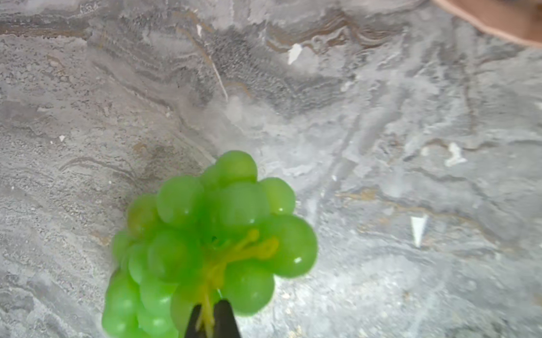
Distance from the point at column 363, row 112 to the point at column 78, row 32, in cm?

19.0 centimeters

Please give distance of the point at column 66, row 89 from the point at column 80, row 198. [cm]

6.7 centimeters

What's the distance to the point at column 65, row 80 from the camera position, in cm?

18.7 centimeters

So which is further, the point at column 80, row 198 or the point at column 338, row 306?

the point at column 338, row 306

